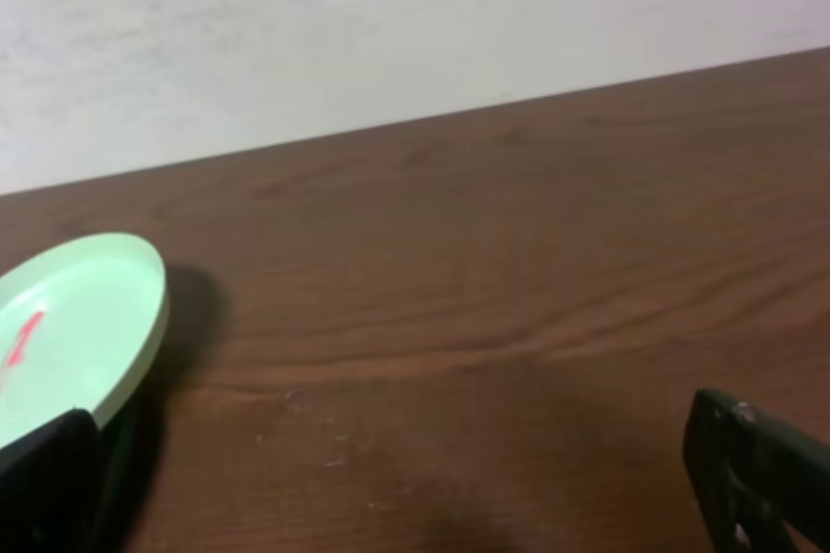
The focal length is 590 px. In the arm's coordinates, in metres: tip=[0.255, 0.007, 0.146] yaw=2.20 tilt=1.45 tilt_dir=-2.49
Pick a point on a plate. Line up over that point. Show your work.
Plate: at (44, 346)
Where the gripper would land: below the image
Gap right in the image ≈ -0.243 m
Gap up in the image ≈ 0.218 m
Image right, in the arm's axes = (cos(yaw), sin(yaw)) = (cos(2.20), sin(2.20)) = (-0.589, 0.808)
Image up, in the arm's axes = (-sin(yaw), cos(yaw)) = (-0.808, -0.589)
Move = gap right × image right + gap up × image up = -0.243 × (-0.589, 0.808) + 0.218 × (-0.808, -0.589) = (-0.033, -0.325) m
Goal = tip + move = (0.255, 0.007) + (-0.033, -0.325) = (0.222, -0.318) m
Distance to move = √((-0.033)² + (-0.325)²) = 0.327 m
Lined up before the move (within 0.02 m)? 0.327 ≥ 0.02, so no
